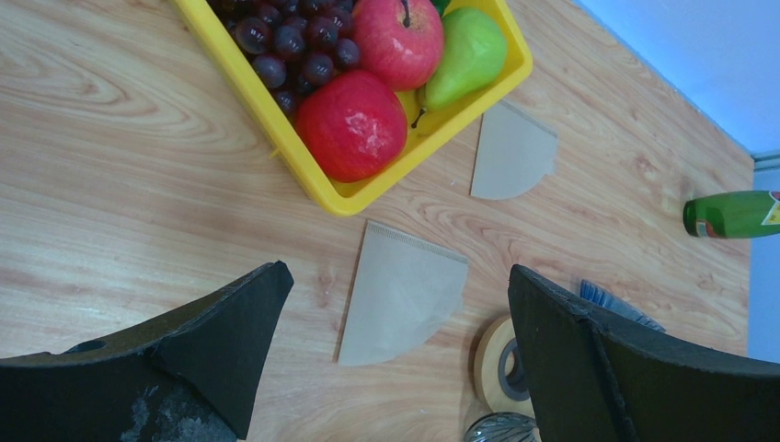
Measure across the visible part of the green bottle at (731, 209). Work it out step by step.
Actual size: about 6.4 cm
Edge pixels: (731, 192), (731, 238)
Size in the image = 238 - 192 = 46 px
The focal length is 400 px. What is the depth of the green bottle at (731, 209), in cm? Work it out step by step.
Depth = focal length * actual size / size in the image = 400 * 6.4 / 46 = 55.7 cm
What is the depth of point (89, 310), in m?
0.24
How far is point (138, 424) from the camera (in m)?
0.07
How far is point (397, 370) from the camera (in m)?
0.34
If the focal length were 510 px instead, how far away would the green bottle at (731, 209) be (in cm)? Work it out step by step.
Depth = focal length * actual size / size in the image = 510 * 6.4 / 46 = 71.0 cm
